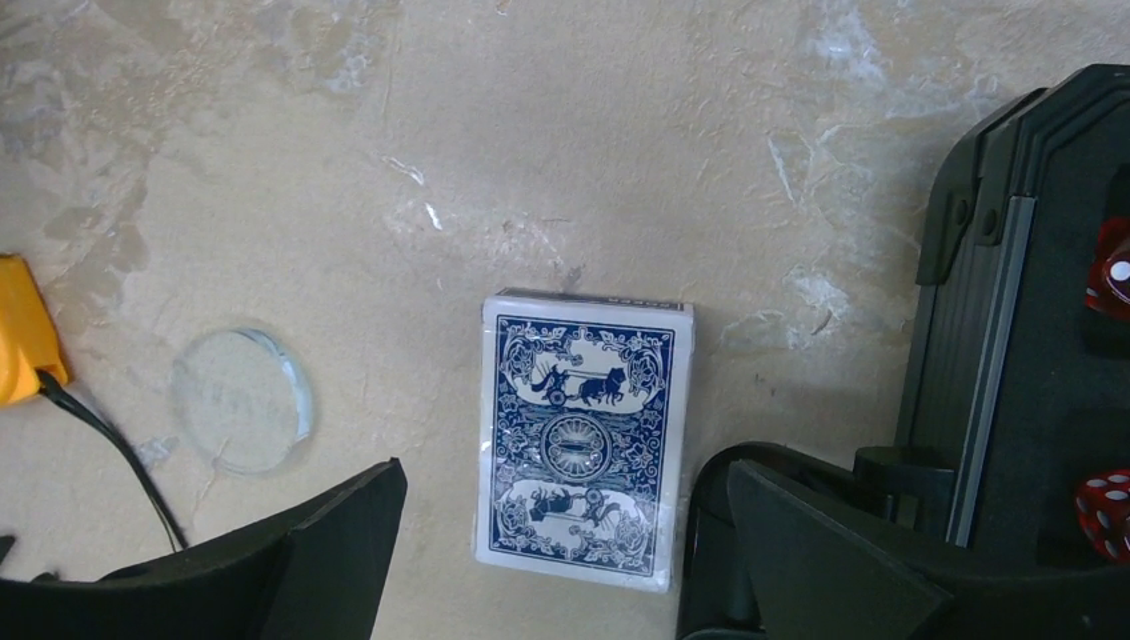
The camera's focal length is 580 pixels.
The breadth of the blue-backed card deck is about 6 cm.
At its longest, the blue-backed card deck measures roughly 9 cm.
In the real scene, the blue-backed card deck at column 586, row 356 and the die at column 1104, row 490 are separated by 13 cm, point to point.
